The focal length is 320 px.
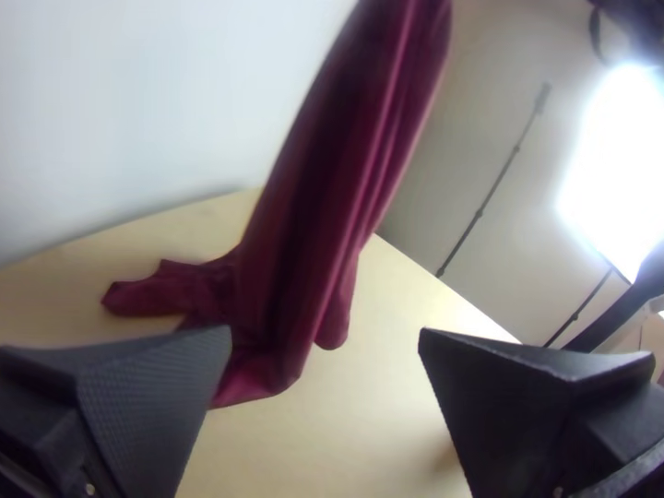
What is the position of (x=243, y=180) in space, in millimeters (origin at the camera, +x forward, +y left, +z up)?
(848, 244, 192)

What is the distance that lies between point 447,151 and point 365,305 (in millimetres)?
1417

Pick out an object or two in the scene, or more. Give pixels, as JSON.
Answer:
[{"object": "hanging shirt", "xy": [309, 203]}]

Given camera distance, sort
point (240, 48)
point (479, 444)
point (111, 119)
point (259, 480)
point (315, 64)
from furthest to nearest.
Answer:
1. point (315, 64)
2. point (240, 48)
3. point (111, 119)
4. point (259, 480)
5. point (479, 444)

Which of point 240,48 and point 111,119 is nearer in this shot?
point 111,119

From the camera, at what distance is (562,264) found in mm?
1257

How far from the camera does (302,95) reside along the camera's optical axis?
0.818 meters

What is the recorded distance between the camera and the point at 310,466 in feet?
0.955

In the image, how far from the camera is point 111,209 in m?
0.538

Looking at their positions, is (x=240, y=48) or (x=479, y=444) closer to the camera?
(x=479, y=444)

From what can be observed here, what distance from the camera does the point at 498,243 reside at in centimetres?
148.5

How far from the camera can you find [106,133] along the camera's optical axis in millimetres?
438

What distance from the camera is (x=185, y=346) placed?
0.072 metres

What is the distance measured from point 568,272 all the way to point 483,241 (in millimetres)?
495

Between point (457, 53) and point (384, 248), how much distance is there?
4.673 feet

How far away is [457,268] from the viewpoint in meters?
1.698

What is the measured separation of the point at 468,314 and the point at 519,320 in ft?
3.732

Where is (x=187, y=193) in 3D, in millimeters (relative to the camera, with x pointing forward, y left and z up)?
(704, 347, 136)
